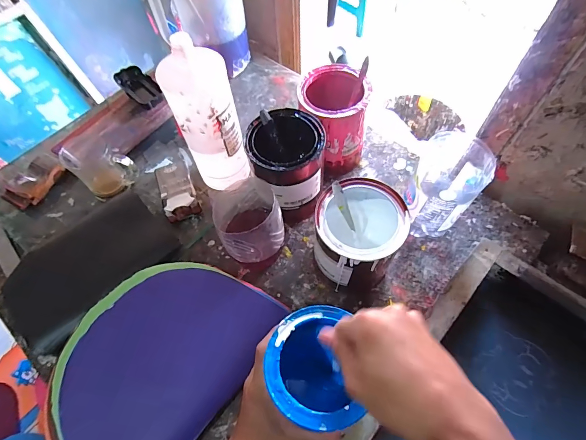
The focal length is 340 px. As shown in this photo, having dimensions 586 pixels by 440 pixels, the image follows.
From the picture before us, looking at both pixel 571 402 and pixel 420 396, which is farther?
pixel 571 402

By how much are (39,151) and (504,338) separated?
2.621 ft

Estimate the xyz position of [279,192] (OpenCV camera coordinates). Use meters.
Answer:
(-0.019, -0.038, 0.480)

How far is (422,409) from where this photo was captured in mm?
212

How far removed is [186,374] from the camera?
0.44 metres

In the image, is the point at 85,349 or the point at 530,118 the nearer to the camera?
the point at 85,349

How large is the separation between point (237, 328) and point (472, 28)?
2126 millimetres

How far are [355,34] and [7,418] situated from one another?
7.094 ft

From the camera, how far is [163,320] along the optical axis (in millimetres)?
462

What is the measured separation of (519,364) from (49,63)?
1.57m

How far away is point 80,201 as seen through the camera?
0.58 metres

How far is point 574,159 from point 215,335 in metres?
0.58

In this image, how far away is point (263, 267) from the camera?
20.04 inches

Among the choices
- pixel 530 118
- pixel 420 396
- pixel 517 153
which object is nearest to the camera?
pixel 420 396

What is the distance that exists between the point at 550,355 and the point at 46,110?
1.60 meters

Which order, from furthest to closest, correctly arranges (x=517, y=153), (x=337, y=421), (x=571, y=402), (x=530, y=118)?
1. (x=517, y=153)
2. (x=530, y=118)
3. (x=571, y=402)
4. (x=337, y=421)

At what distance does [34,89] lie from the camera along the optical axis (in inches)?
47.92

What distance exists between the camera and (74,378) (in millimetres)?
420

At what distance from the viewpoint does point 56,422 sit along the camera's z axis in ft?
1.31

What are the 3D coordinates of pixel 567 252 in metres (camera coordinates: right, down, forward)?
(0.413, 0.050, 0.496)

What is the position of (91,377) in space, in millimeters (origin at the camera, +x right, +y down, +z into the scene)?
(-256, 201, 424)

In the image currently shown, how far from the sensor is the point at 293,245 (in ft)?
1.73
